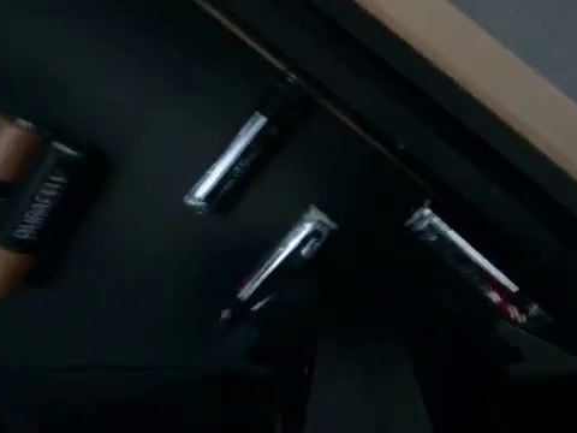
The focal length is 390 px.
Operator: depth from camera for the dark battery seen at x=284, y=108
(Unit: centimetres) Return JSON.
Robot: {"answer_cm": 10.4}
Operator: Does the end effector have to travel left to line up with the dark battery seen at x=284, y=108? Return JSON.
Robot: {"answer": true}
